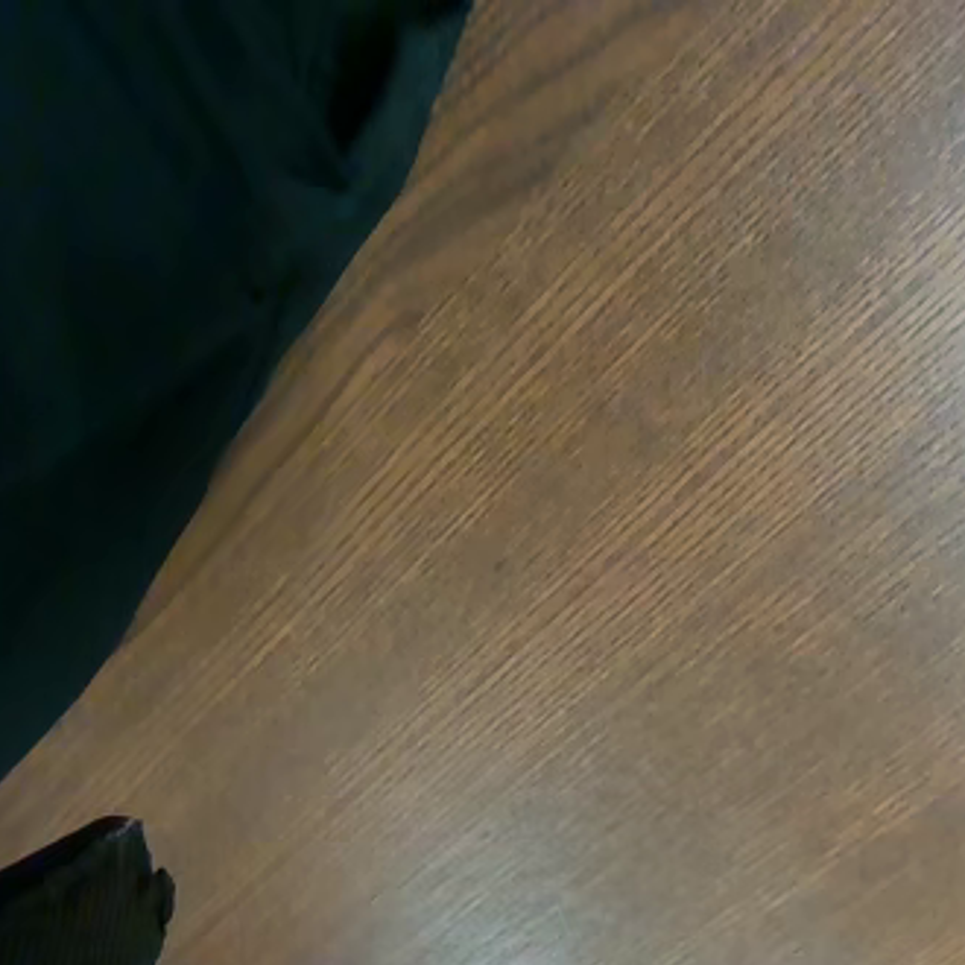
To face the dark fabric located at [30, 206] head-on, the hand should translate 12.0 cm to the left and 5.0 cm up.
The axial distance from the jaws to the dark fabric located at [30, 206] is 13.5 cm.
